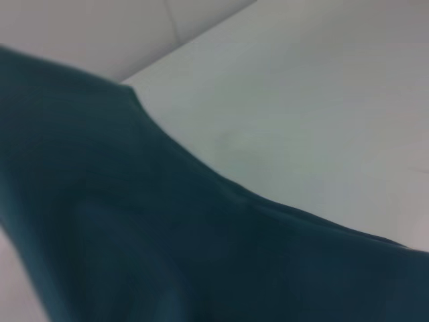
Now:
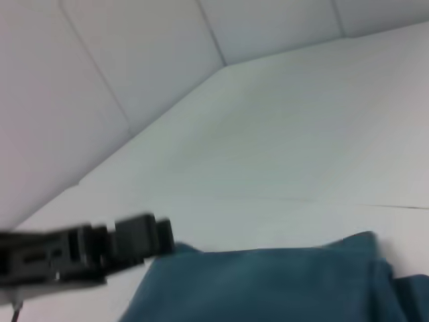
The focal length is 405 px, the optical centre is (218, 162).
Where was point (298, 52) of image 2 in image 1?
out of view
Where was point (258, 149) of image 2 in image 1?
[359, 92]
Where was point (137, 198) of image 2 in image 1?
[187, 126]
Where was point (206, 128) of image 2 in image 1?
[277, 52]
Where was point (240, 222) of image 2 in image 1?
[344, 190]
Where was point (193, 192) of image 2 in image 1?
[266, 133]
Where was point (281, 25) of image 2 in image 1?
out of view
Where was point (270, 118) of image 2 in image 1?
[371, 53]
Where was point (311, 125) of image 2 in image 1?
out of view
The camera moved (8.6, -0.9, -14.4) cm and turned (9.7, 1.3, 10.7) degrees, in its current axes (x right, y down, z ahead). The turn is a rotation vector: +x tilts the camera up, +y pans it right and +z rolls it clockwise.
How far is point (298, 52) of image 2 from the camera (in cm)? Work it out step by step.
Same point in image 1: out of view, so can't triangulate
Estimated depth: about 104.8 cm
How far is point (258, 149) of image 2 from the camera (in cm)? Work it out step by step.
Same point in image 1: (359, 92)
Lens distortion: small
With the camera's turn undone = (359, 92) rotated by (-9.7, -1.3, -10.7) degrees = (337, 138)
Disparity in x = 337 - 258 = 79 px
Pixels from centre = 337 - 218 = 119 px
Depth = (focal length * move right - pixels from centre * move ahead) / disparity = (405 * 8.6 - 119 * (-14.4)) / 79 = (3483 - (-1713.6)) / 79 = 5196.6 / 79 = 65.8 cm
